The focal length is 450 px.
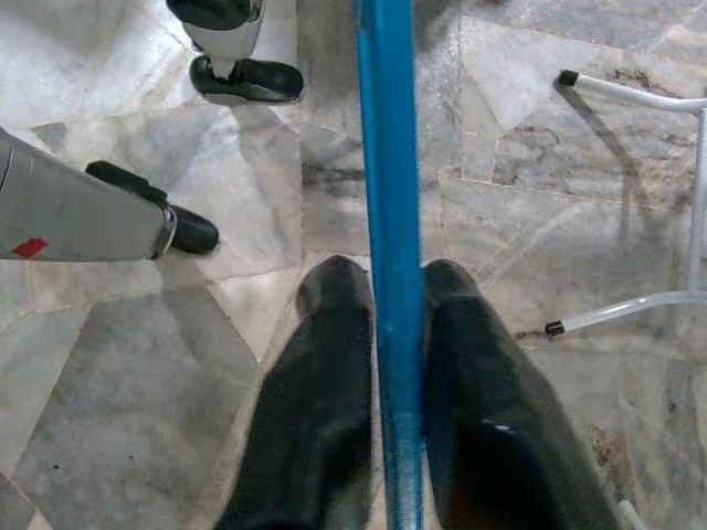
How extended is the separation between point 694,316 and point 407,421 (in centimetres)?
107.7

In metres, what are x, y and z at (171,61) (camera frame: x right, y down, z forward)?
(-0.307, -0.340, 0.764)

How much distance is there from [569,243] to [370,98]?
898 millimetres

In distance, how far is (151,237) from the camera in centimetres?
43.9

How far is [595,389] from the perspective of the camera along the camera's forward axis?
87.8cm

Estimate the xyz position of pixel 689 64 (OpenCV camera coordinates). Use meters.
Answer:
(0.674, -0.390, 0.893)

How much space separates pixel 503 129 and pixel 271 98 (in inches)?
16.82

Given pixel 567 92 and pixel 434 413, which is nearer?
pixel 434 413

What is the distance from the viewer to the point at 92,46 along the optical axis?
75.1 centimetres

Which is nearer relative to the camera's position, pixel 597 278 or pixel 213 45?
pixel 213 45

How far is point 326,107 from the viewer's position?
30.85 inches

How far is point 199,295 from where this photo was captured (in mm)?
764

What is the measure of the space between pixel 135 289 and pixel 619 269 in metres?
0.900

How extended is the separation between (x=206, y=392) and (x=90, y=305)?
0.240 meters

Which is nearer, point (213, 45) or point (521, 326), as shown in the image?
point (213, 45)

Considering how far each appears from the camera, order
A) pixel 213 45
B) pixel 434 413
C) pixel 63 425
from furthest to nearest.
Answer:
pixel 63 425 → pixel 213 45 → pixel 434 413

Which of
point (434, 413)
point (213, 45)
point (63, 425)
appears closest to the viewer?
point (434, 413)

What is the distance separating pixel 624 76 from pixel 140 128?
90.7 cm

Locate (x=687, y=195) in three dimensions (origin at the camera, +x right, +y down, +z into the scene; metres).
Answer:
(0.678, -0.130, 0.901)

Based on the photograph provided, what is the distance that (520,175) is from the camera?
84.3 cm

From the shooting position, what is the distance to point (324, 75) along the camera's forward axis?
0.783 m

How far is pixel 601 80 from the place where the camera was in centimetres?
81.7

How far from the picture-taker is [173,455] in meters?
0.771
